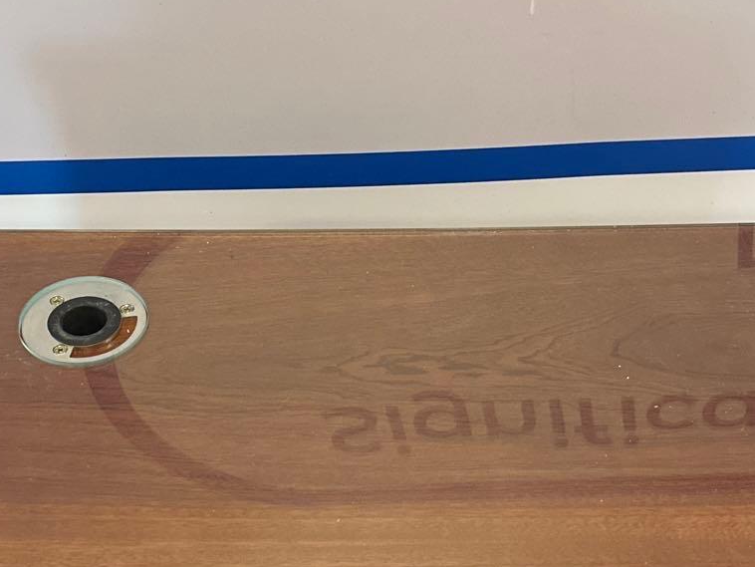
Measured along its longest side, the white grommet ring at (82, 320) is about 7.3 cm.
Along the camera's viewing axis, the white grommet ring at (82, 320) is 87.7 cm out.
